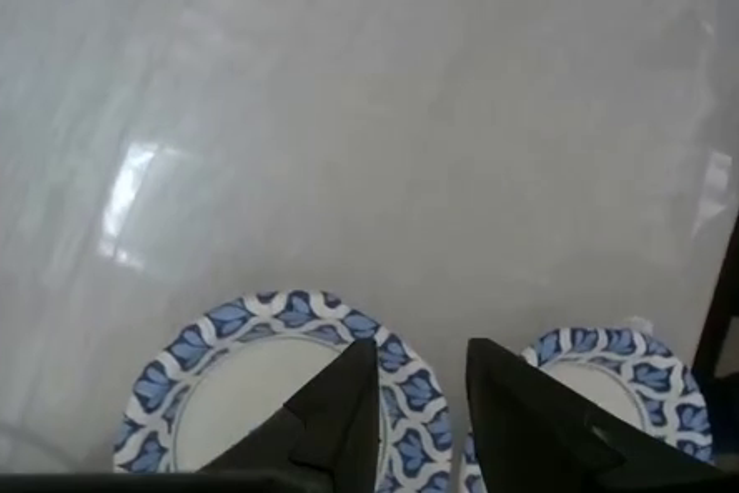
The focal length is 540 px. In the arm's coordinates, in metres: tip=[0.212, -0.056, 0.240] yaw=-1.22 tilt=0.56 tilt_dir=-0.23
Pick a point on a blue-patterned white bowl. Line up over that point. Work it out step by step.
Blue-patterned white bowl: at (303, 315)
Spot straight below the gripper: (269, 344)
Gap right in the image ≈ 0.015 m
Gap up in the image ≈ 0.016 m
Image right, in the arm's axes = (cos(yaw), sin(yaw)) = (cos(-1.22), sin(-1.22)) = (0.344, -0.939)
Image up, in the arm's axes = (-sin(yaw), cos(yaw)) = (0.939, 0.344)
Move = gap right × image right + gap up × image up = 0.015 × (0.344, -0.939) + 0.016 × (0.939, 0.344) = (0.020, -0.009) m
Goal = tip + move = (0.212, -0.056) + (0.020, -0.009) = (0.232, -0.065) m
Distance to move = √(0.020² + (-0.009)²) = 0.022 m
Lined up before the move (within 0.02 m)? 0.022 ≥ 0.02, so no
